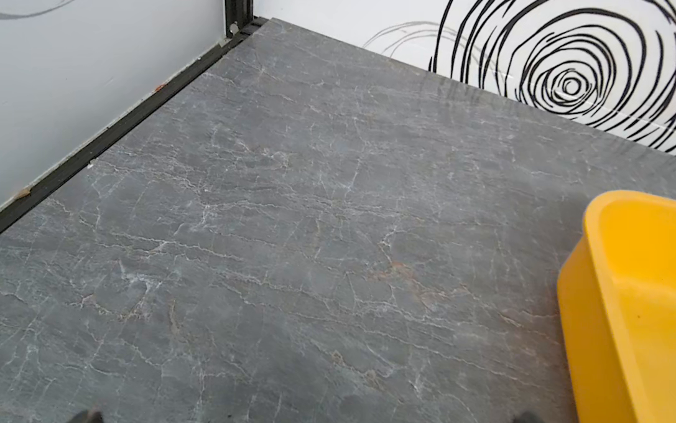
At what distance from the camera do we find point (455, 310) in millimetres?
303

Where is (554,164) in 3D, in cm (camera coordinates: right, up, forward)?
(21.4, 4.5, 43.1)

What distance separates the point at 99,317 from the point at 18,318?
0.05 meters

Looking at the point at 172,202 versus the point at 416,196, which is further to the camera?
the point at 416,196

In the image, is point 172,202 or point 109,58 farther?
point 109,58

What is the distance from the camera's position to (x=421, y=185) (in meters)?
0.38

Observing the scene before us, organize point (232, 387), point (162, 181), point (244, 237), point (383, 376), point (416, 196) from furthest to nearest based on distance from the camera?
point (416, 196)
point (162, 181)
point (244, 237)
point (383, 376)
point (232, 387)

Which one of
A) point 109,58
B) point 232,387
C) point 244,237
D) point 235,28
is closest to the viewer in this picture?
point 232,387

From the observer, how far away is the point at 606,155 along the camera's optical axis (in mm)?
455

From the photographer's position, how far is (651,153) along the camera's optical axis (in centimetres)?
47.1

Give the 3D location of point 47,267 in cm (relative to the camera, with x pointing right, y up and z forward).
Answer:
(-19.6, -3.5, 26.9)

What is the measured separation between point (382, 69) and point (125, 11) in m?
0.29

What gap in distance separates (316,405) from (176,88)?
36.0 centimetres

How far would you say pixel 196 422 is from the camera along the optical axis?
0.754ft

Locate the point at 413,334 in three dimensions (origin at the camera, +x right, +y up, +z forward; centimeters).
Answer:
(4.9, -7.6, 28.7)

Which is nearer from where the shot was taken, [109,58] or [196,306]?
[196,306]

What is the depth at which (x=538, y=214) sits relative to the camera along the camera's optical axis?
38.1 centimetres

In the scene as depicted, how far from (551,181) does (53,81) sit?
46.9 cm

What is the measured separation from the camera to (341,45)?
0.52m

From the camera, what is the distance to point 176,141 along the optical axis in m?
0.37

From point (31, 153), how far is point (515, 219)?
0.43 metres

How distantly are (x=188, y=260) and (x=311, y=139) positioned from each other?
16.3 cm

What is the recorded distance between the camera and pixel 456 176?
1.299 ft
